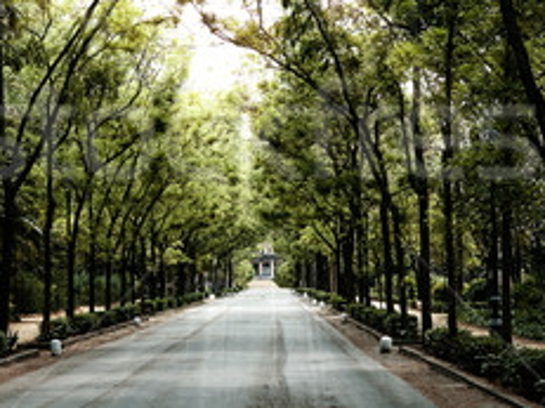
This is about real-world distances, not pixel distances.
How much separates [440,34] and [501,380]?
282 inches

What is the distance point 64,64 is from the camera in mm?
27933

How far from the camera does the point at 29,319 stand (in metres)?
40.2

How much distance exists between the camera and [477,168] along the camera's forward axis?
1573 cm

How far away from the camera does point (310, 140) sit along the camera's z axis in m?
36.0

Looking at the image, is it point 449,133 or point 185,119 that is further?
point 185,119

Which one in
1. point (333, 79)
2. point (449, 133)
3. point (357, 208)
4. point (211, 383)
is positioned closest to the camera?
point (211, 383)

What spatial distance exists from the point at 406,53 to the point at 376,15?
510 centimetres

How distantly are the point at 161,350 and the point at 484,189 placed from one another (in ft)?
38.9

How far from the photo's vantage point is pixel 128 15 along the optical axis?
25307 millimetres

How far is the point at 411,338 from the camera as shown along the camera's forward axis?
78.0ft

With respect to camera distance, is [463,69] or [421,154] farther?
[421,154]

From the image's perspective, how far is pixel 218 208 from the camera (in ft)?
199

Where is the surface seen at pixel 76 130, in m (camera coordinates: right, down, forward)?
(-7.01, -2.65, 30.24)

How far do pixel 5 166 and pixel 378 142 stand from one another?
41.8 ft

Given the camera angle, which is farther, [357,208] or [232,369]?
[357,208]

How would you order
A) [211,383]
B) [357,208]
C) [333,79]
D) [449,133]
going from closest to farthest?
1. [211,383]
2. [449,133]
3. [333,79]
4. [357,208]

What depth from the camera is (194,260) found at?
7404 cm

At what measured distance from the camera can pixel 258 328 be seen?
33.6 metres

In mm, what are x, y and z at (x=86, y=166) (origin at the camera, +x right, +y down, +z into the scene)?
(-7048, -1468, 32072)

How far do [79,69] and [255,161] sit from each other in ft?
74.3

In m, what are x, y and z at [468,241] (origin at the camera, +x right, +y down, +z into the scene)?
(10.20, 1.91, 43.97)

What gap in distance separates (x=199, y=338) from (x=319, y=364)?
32.5 feet
